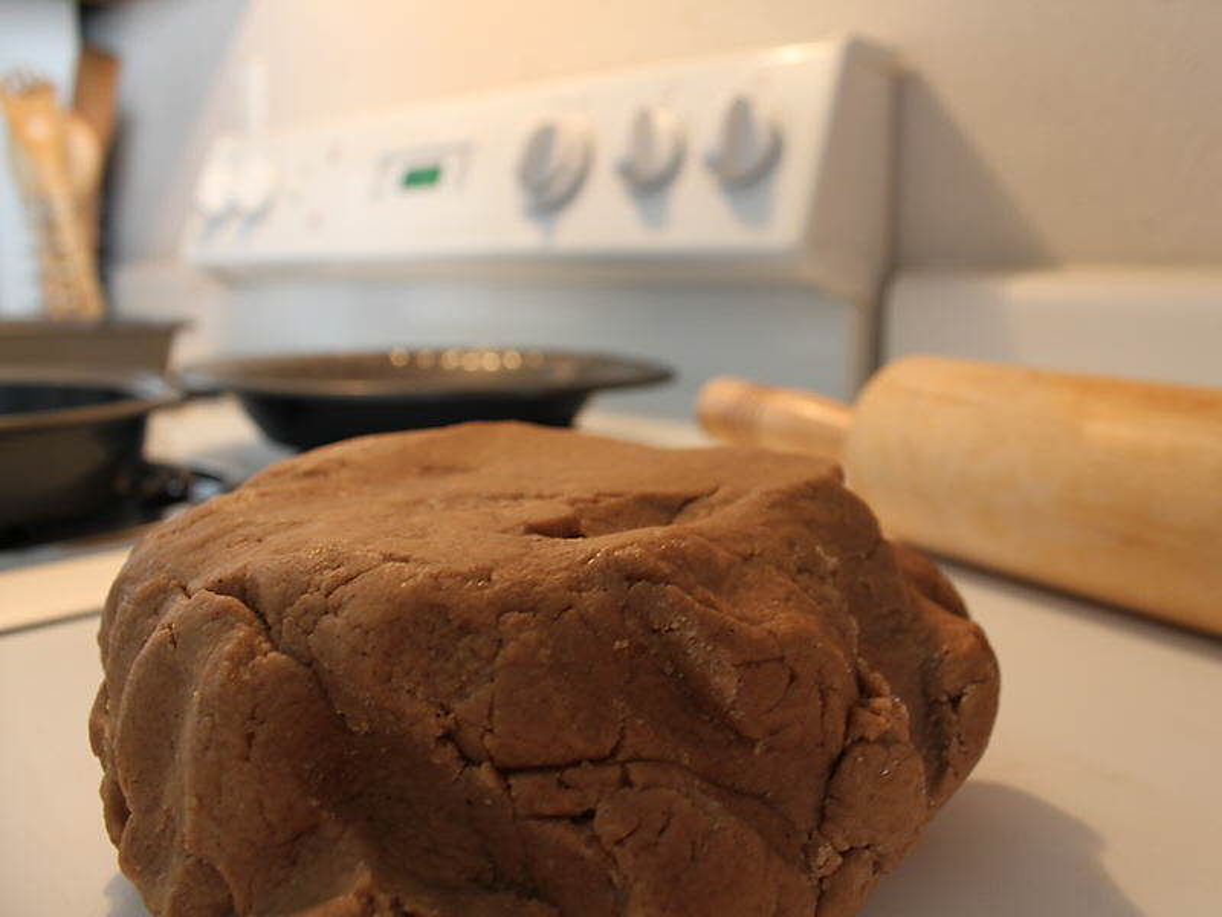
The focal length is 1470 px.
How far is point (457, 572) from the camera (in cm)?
51.2
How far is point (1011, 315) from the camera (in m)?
0.896
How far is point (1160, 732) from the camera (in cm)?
61.7
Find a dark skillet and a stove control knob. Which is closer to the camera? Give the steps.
Dark skillet: pixel (413, 390), depth ≈ 85.4 cm
Stove control knob: pixel (555, 161), depth ≈ 102.7 cm
Compare the depths: 85.4 < 102.7
Closer: dark skillet
